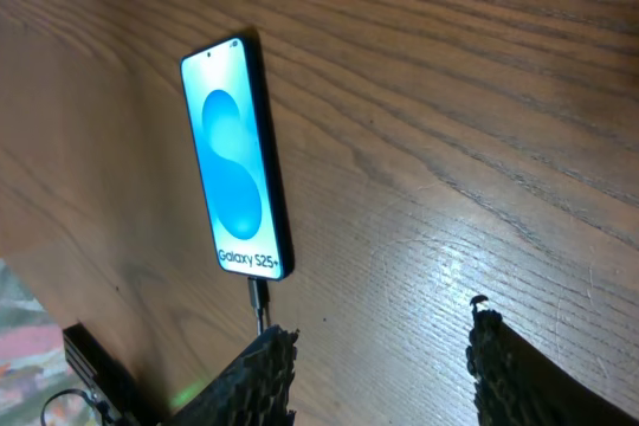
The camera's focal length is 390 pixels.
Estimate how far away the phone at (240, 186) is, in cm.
25.4
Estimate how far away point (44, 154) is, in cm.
47.1
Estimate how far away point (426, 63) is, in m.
0.18
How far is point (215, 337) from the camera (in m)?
0.34
